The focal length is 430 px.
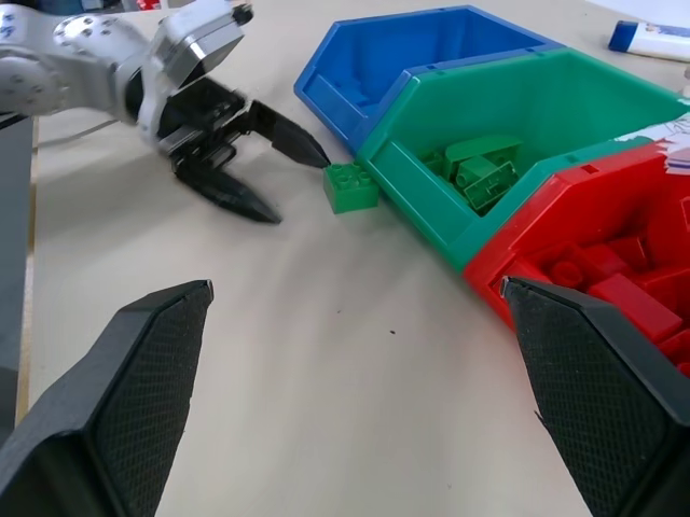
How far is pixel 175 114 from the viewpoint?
0.283m

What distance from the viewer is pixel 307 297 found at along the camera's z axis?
0.251 m

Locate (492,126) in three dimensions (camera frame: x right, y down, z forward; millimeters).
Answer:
(116, -101, 323)

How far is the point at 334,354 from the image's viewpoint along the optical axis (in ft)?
0.731

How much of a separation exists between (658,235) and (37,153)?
0.452 meters

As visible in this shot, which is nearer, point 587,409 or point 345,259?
point 587,409

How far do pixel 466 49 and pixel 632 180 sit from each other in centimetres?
23.8

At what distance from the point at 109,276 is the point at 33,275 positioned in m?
0.047

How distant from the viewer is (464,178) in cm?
28.2

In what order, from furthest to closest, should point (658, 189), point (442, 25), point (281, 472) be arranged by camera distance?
point (442, 25)
point (658, 189)
point (281, 472)

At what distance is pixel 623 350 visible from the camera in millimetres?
66

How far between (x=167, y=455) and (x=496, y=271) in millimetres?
176

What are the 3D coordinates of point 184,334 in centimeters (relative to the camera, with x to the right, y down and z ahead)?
(-3.1, 1.5, 8.4)

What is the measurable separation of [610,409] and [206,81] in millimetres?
313

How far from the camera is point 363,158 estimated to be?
29.4 centimetres

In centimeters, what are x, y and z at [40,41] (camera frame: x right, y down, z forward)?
(-19.2, -14.0, 26.9)

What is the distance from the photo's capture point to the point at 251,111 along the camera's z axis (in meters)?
0.321

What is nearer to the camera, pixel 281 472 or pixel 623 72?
pixel 281 472

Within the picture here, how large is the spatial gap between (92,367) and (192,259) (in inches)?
8.58

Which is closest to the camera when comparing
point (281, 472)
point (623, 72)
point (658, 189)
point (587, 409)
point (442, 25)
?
point (587, 409)

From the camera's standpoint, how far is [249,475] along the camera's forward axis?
0.180m

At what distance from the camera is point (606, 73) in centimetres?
28.9

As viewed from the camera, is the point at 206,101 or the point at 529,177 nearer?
the point at 529,177
